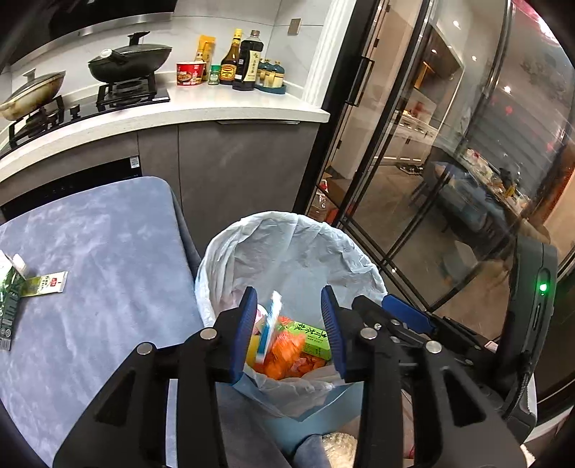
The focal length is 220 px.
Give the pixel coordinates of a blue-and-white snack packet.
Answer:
(270, 324)

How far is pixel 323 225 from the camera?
34.2 centimetres

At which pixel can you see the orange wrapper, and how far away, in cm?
[284, 355], 30.6 cm

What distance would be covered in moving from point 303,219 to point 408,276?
570 millimetres

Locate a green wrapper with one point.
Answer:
(11, 302)

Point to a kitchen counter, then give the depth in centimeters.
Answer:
(216, 108), 51.7 centimeters

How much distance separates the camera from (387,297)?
19.4 centimetres

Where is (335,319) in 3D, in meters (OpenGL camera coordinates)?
(0.022, -0.039, -0.095)

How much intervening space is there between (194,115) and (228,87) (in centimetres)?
39.3

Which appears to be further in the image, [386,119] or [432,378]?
[386,119]

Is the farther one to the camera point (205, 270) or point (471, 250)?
point (471, 250)

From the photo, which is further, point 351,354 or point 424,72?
point 424,72

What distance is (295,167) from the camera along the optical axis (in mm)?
871

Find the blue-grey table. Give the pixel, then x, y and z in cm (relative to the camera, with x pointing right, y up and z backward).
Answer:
(108, 252), at (-23.8, -2.5, -22.1)

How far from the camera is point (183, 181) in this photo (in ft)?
2.10

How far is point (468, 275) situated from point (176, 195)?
95.8 centimetres

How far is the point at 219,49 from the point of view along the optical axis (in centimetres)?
76.8

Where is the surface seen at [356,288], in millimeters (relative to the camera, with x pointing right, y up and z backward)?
(110, -87, -336)

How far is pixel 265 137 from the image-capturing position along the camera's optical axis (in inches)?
27.10

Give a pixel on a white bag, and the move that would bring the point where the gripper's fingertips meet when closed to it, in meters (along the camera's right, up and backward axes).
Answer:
(288,248), offset (0.000, 0.010, -0.239)

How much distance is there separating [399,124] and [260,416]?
78.0 centimetres

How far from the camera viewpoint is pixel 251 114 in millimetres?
587

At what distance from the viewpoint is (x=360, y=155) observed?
797 millimetres
